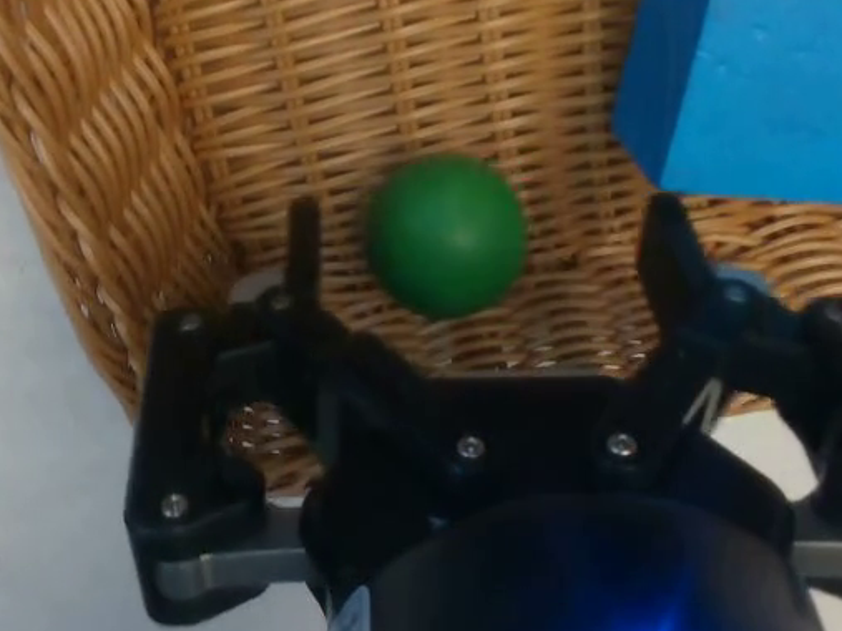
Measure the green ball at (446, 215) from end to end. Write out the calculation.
Real size ≈ 4.3 cm
Endpoints: (446, 156), (446, 317)
Size in the image = 317 - 156 = 161 px
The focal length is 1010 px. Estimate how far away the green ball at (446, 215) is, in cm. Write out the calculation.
Distance = focal length * real size / size in the image = 1010 * 4.3 / 161 = 27.0 cm
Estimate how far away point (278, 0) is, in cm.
26.0
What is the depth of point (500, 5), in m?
0.263
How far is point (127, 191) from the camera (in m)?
0.254
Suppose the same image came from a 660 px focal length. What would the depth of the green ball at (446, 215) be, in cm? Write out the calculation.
Distance = focal length * real size / size in the image = 660 * 4.3 / 161 = 17.6 cm
